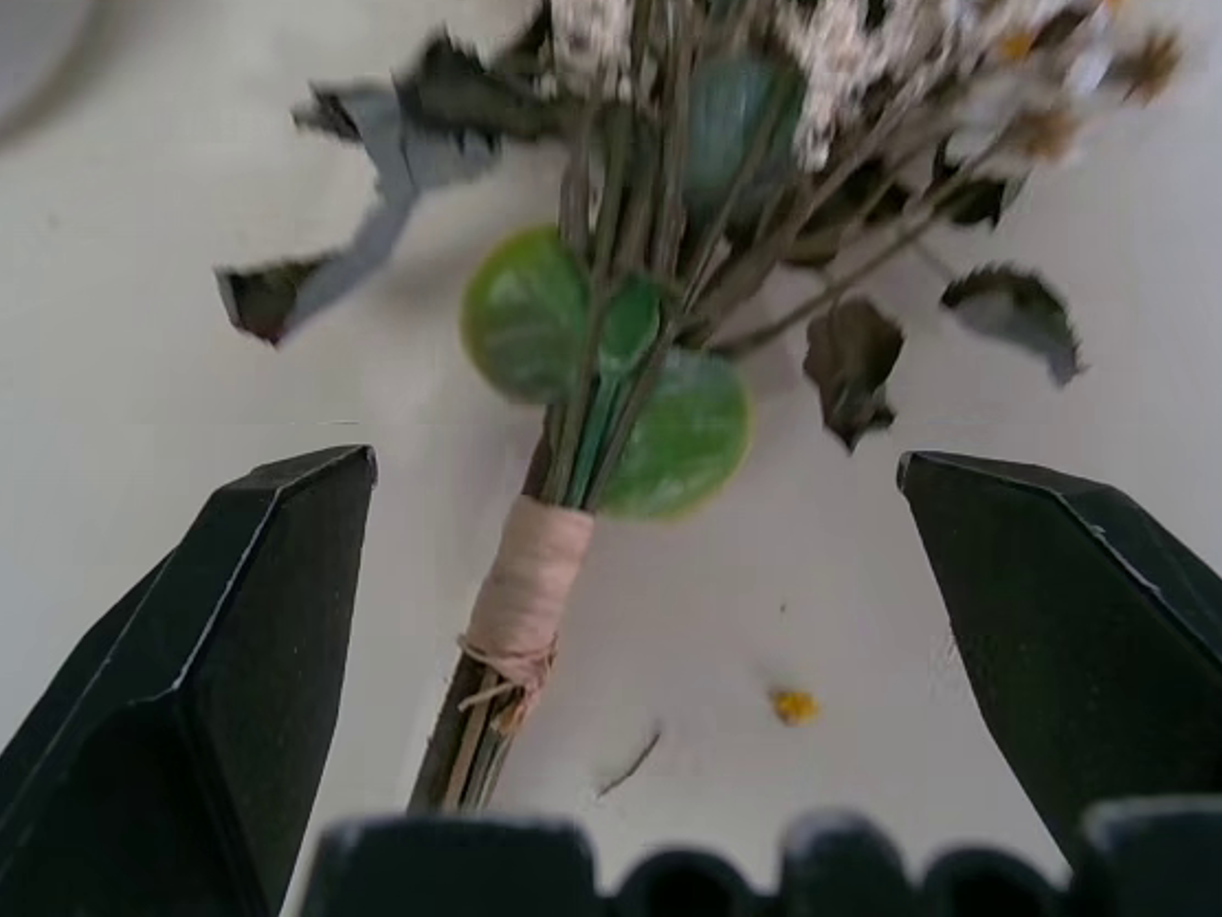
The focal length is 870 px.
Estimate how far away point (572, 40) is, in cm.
12.8
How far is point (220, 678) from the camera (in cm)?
6.2
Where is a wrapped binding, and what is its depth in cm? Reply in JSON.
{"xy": [521, 599], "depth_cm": 13.5}
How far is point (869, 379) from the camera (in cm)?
15.5
